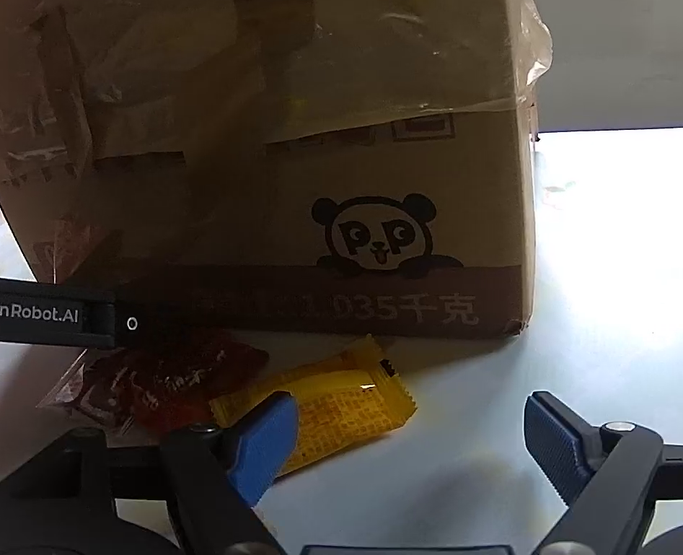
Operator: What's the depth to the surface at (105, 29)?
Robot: Roughly 178 mm
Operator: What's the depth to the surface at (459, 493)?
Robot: Roughly 156 mm
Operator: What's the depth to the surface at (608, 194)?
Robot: Roughly 281 mm
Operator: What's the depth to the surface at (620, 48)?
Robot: Roughly 1216 mm
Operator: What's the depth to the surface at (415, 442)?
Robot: Roughly 178 mm
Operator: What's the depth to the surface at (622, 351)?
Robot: Roughly 184 mm
